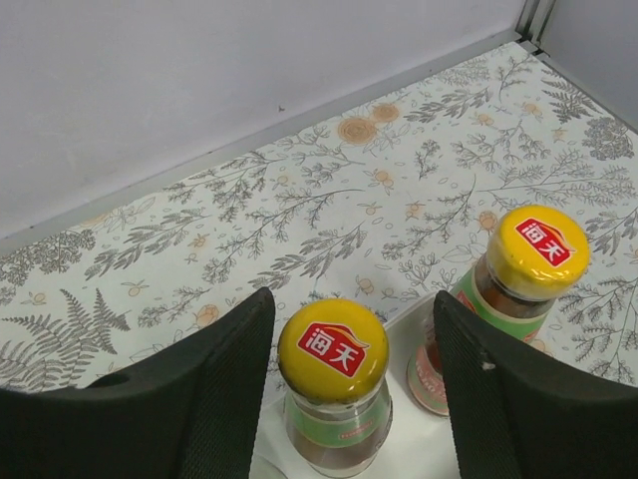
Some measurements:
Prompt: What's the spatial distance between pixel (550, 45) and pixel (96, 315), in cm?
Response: roughly 60.3 centimeters

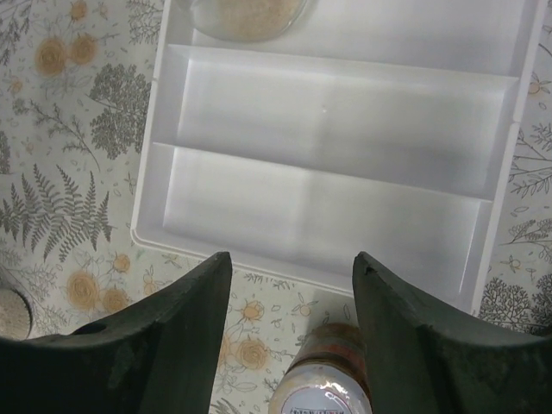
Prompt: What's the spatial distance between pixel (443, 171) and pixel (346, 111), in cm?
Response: roughly 8.8 centimeters

